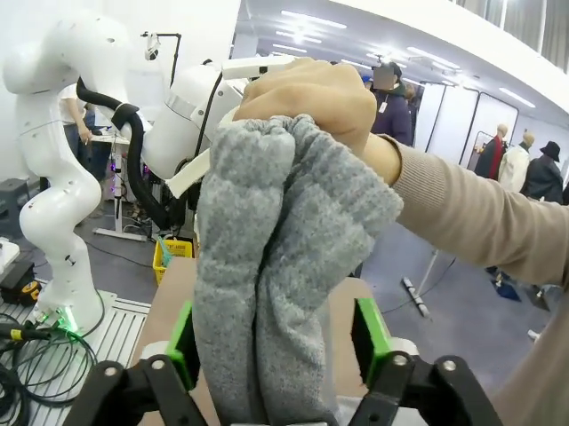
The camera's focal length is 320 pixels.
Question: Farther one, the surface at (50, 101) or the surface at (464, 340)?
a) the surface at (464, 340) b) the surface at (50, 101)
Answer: a

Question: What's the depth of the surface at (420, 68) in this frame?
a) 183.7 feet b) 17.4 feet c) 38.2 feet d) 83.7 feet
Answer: b

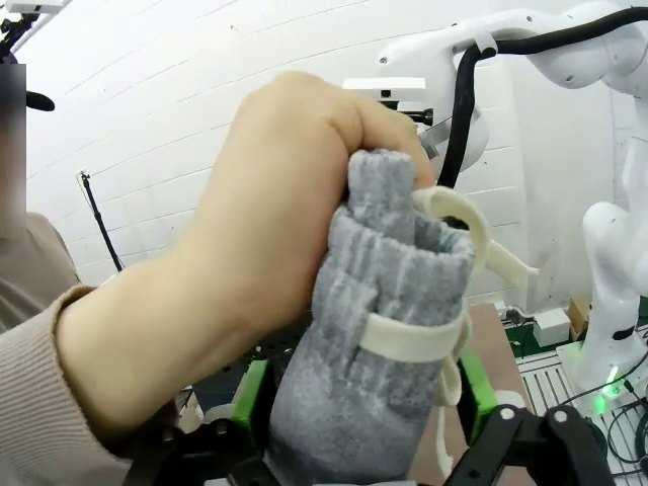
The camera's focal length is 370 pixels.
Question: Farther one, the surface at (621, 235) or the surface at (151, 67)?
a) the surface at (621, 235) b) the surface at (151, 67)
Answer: b

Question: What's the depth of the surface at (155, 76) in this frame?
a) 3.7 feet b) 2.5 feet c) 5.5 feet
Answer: c

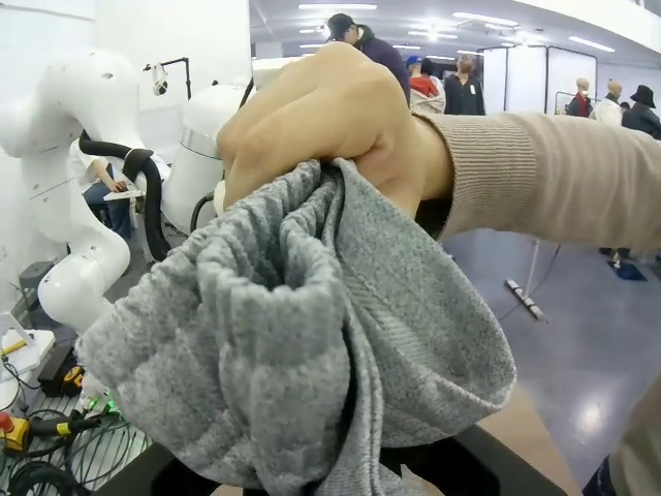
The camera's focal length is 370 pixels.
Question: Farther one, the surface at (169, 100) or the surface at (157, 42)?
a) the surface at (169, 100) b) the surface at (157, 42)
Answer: b

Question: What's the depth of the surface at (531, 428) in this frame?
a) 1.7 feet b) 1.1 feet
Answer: a

